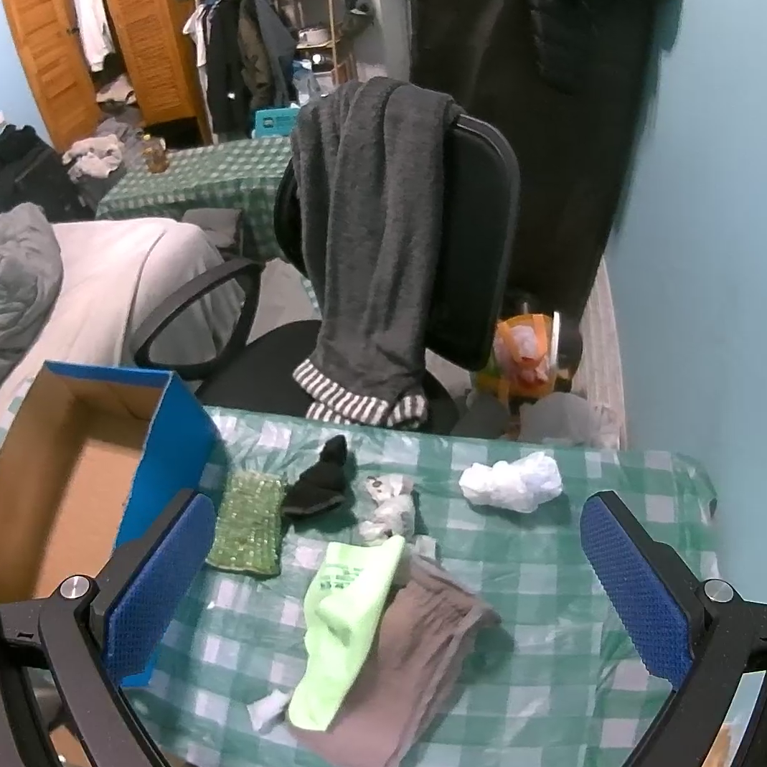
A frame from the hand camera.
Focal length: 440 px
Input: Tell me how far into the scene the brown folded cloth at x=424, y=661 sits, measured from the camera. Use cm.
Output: 28.9cm
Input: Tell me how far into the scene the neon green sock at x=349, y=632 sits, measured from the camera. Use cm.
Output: 28.6cm
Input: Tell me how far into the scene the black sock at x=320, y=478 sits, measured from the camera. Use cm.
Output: 39.9cm
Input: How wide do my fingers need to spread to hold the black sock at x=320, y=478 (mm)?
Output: 46mm
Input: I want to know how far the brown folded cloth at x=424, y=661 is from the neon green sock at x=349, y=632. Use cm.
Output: 6.4cm
